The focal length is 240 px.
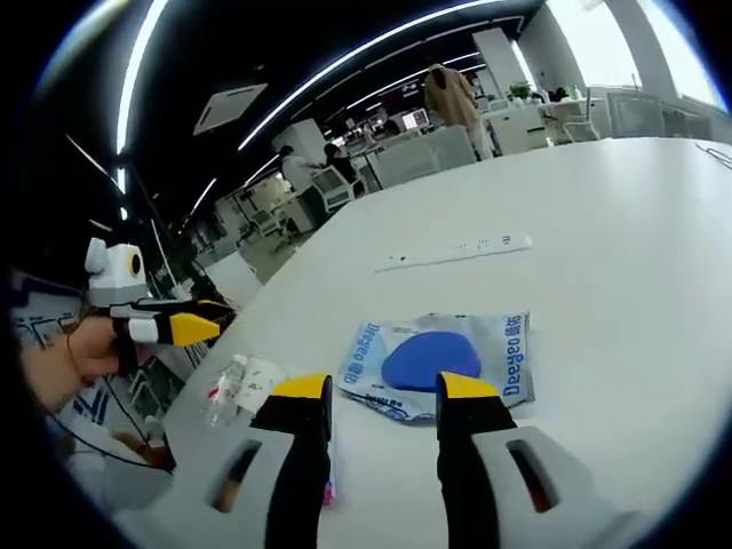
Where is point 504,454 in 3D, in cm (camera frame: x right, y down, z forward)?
(3.5, 5.2, 4.4)

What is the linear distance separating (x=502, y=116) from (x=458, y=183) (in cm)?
236.5

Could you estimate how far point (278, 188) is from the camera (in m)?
5.107

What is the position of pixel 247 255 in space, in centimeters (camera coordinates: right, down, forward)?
(-283.3, -23.2, 469.1)

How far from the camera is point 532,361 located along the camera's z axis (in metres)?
0.189

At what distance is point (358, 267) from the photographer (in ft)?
1.745

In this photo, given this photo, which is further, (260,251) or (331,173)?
(260,251)

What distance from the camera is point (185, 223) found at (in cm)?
415.2

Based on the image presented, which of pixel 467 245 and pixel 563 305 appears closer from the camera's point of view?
pixel 563 305

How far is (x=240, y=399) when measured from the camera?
25.3 centimetres

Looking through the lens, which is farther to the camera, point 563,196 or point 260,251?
point 260,251

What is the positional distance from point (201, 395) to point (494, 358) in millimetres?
577

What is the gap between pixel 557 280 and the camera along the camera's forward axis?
246mm

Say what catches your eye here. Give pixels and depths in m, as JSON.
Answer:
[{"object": "small bottle", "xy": [225, 391], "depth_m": 0.290}, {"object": "packet", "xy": [440, 357], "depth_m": 0.236}]

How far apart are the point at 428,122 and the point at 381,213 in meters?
2.782

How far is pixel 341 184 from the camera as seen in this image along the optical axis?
2.804 m

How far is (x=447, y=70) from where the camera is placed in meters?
1.816

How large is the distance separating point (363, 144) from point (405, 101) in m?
0.937
